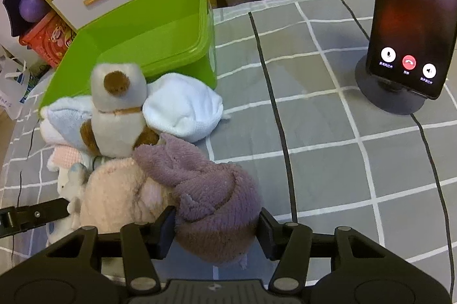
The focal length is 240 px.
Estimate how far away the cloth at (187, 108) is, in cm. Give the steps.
Physical span: about 6.6 cm
Edges: (148, 95), (220, 119)
Apparent span = sqrt((220 - 148)^2 + (119 - 95)^2) = 76 px
Depth = focal length * physical span / apparent span = 240 * 6.6 / 76 = 20.8 cm
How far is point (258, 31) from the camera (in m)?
0.289
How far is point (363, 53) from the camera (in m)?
0.226
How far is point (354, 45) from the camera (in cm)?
23.3
